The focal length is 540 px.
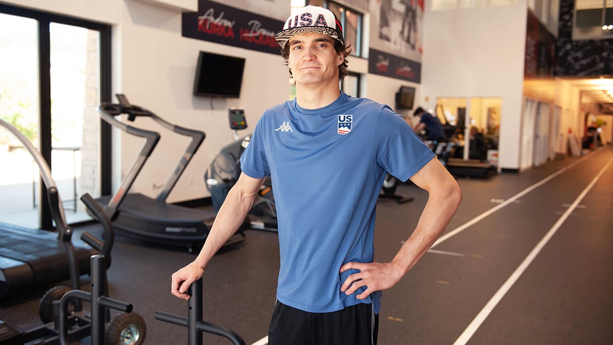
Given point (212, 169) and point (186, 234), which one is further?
point (212, 169)

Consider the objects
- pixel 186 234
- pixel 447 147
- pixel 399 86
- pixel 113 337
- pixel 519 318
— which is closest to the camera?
pixel 113 337

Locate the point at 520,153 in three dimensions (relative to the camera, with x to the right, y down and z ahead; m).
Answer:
(5.82, -0.53, 14.70)

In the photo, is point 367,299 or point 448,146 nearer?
point 367,299

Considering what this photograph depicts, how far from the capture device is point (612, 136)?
36.2 meters

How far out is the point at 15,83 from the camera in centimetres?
566

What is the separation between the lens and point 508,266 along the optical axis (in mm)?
4930

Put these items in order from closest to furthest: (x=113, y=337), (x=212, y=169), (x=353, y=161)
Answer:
1. (x=353, y=161)
2. (x=113, y=337)
3. (x=212, y=169)

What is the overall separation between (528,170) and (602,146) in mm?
19629

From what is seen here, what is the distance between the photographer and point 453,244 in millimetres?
5785

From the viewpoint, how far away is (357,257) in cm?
151

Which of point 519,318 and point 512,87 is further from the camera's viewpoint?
point 512,87

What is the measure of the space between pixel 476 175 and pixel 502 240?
7.21m

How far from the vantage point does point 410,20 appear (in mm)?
14477

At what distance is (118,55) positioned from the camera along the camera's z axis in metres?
6.54

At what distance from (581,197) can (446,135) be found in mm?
3902

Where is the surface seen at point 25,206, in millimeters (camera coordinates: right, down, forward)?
(-3122, 374, 6012)

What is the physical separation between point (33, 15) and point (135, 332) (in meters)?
4.22

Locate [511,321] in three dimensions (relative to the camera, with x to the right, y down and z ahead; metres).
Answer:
(1.35, 0.98, 3.55)

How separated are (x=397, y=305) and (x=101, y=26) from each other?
4873 millimetres

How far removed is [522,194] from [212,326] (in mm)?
9433

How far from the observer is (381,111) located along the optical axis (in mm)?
1489

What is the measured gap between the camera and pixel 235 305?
3732 millimetres
